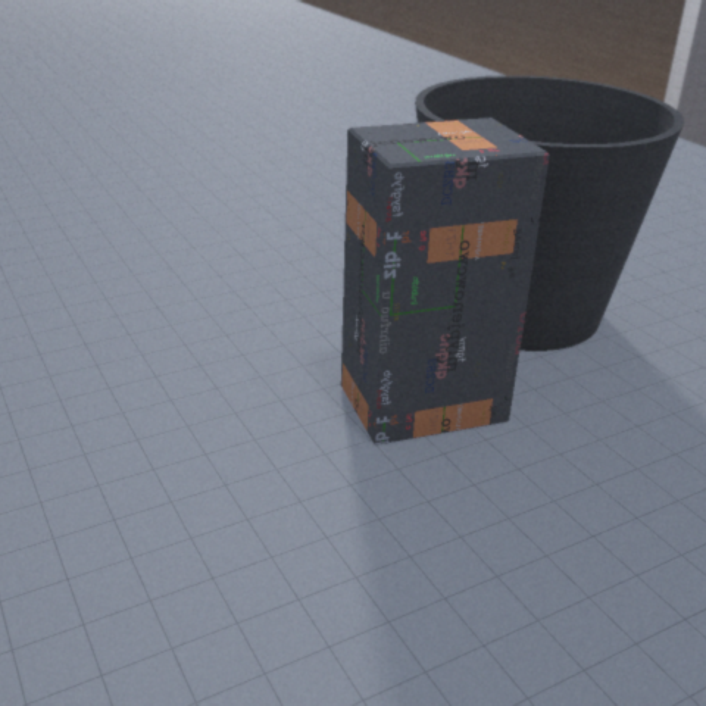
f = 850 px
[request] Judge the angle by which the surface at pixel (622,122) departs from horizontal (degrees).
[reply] approximately 80 deg
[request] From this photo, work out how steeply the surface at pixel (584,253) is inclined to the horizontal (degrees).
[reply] approximately 80 deg
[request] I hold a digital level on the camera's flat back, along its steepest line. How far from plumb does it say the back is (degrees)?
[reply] approximately 31 deg
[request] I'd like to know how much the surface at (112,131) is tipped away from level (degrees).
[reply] approximately 0 deg
